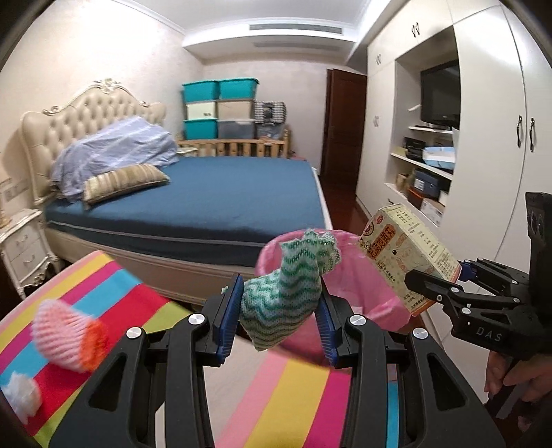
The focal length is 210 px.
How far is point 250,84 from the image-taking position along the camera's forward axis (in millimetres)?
2545

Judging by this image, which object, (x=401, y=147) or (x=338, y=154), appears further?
(x=338, y=154)

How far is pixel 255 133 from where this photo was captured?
9.556ft

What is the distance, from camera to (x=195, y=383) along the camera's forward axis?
46 mm

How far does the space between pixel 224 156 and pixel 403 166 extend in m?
1.795

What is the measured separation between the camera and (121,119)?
1552mm

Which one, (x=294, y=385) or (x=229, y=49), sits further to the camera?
(x=229, y=49)

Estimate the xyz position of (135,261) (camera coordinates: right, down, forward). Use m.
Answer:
(-0.676, 0.159, 0.840)

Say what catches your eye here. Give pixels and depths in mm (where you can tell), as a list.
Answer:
- striped multicoloured worktop (286,399): 150 mm
- white crumpled scrap (20,396)
- crumpled green-and-white zigzag cloth (281,296): 91 mm
- pink foam net sleeve (65,335)

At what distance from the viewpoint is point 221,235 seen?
742 millimetres

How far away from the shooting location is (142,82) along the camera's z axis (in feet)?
5.812

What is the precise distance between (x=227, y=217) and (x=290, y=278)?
2.415 ft

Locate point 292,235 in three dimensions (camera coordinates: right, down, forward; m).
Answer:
(0.026, 0.013, 0.385)

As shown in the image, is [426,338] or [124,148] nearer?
[426,338]

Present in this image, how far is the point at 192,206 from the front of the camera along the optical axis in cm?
87.1

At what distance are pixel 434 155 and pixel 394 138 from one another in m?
0.582

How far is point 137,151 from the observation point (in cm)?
138.0

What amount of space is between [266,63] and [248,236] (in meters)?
3.792
